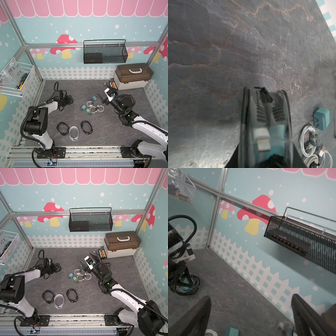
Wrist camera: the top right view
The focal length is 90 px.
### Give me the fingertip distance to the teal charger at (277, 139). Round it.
5 cm.

